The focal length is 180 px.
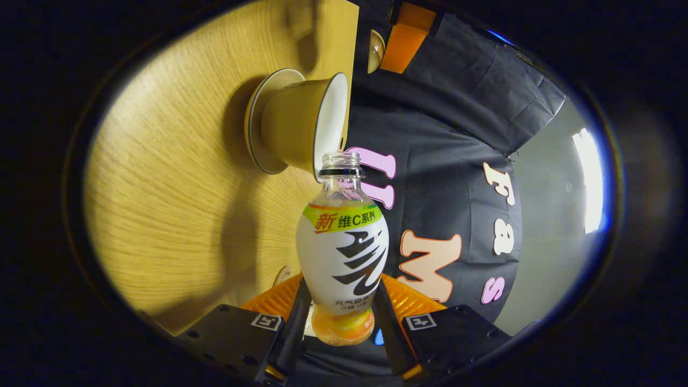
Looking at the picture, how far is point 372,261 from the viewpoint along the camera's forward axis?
0.088 m

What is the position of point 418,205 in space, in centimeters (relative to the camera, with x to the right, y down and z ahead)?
(35.5, 4.2, 77.6)

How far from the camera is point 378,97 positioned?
2.658ft

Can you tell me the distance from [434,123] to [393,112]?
277 millimetres

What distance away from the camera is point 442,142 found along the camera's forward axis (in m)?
0.915

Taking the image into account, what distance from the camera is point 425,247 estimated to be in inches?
26.26

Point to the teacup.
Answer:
(300, 126)

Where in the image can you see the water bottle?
(342, 253)

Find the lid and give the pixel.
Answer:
[375, 51]

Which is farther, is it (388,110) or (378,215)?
(388,110)

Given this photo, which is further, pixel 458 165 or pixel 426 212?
pixel 458 165

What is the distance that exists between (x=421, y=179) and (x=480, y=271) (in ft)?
2.251

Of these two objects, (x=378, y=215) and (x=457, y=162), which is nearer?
(x=378, y=215)

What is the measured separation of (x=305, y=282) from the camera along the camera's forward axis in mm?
113

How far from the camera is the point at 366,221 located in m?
0.090

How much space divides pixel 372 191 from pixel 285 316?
0.751 m

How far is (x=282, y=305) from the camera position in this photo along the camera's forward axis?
82 millimetres

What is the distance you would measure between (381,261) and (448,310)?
0.186ft

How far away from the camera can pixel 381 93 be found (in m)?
0.781

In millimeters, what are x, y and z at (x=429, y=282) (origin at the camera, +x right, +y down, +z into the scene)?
(383, 435, 622)
